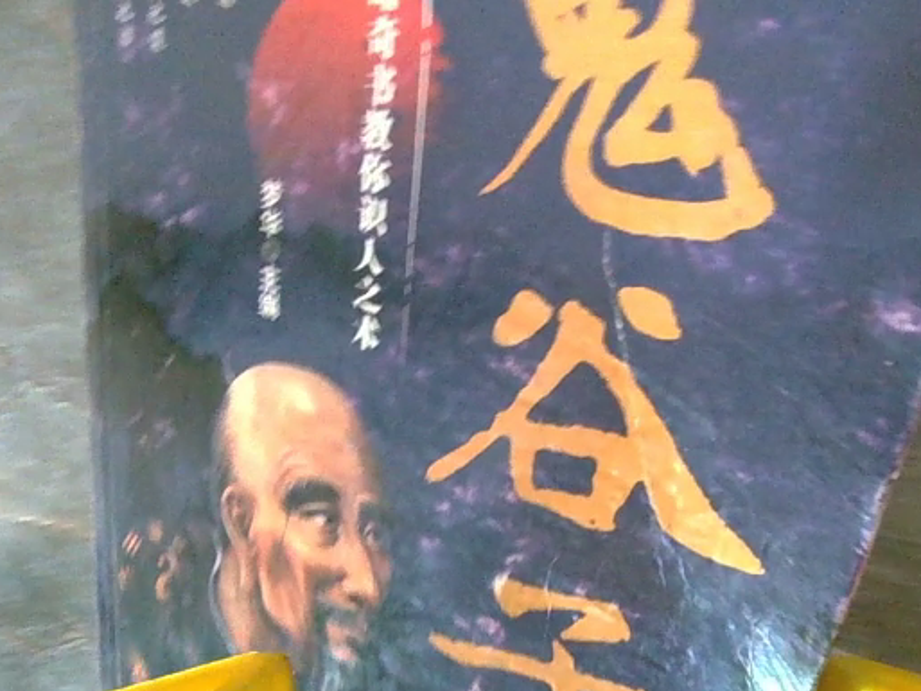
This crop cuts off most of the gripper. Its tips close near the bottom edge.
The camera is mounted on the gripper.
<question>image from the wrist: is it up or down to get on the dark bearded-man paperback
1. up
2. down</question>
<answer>1. up</answer>
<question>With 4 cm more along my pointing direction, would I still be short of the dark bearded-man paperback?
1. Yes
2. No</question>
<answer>2. No</answer>
